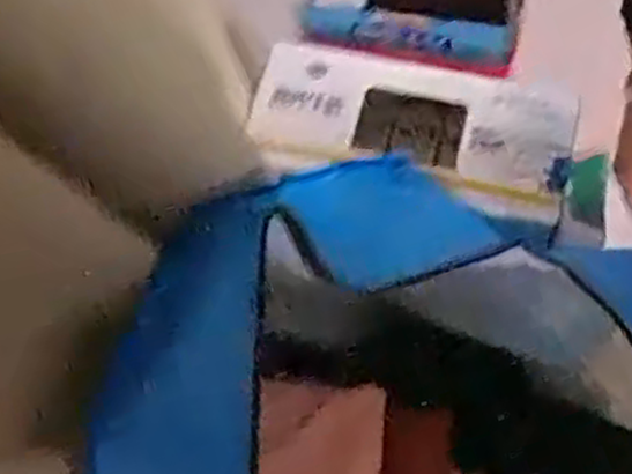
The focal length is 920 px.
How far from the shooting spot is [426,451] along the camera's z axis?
0.89m

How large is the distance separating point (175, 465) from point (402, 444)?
0.797ft

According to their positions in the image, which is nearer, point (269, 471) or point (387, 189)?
point (387, 189)

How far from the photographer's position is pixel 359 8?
0.87 meters

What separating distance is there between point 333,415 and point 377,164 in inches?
9.75

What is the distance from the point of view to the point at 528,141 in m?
0.79

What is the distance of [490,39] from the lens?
2.808 feet

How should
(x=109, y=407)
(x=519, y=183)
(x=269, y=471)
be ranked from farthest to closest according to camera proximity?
1. (x=269, y=471)
2. (x=519, y=183)
3. (x=109, y=407)

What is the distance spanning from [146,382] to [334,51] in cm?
33.6

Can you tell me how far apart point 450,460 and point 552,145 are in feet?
1.03

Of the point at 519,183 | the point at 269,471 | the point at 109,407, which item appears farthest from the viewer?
the point at 269,471

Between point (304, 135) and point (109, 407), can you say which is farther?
point (304, 135)

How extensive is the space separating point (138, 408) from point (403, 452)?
27.9cm

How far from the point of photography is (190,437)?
735 millimetres

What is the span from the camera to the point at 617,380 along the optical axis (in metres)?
0.84

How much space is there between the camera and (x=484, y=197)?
78.3 cm

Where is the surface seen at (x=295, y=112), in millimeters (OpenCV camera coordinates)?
(-18, -113, 832)

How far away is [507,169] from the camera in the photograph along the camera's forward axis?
792mm

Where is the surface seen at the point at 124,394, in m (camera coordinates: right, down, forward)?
(-0.137, 0.113, 0.716)

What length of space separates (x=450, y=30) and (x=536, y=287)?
0.840ft

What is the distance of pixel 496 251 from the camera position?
2.526 ft

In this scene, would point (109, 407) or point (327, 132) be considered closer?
point (109, 407)

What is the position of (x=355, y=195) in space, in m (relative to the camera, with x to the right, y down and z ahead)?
(0.033, -0.034, 0.754)
